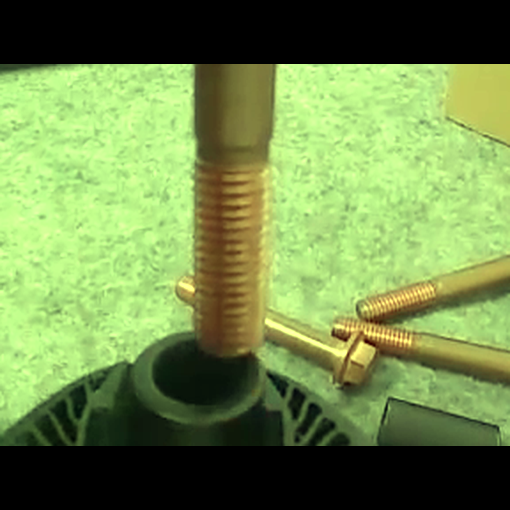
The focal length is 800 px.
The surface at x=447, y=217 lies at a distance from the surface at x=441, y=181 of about 2 cm.
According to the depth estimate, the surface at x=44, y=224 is 31 cm from the camera.
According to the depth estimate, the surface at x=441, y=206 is 32 cm from the camera.
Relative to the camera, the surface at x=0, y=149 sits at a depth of 33 cm.
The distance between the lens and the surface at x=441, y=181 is 33 cm.
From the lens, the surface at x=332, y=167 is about 33 cm away.
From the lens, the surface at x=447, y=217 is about 31 cm away.
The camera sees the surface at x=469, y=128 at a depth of 34 cm.
